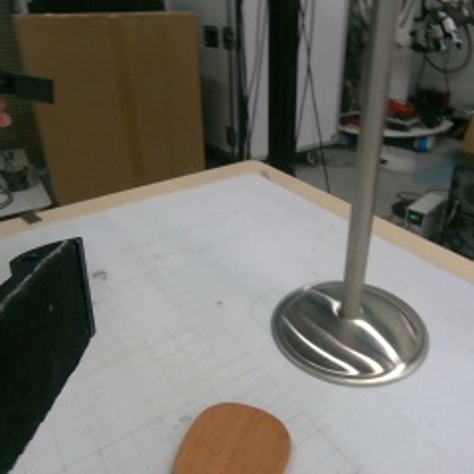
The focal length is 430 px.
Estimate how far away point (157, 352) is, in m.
0.394
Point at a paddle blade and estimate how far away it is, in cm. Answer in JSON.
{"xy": [234, 441], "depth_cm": 30.5}
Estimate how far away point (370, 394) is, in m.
0.346
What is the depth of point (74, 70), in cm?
175.7
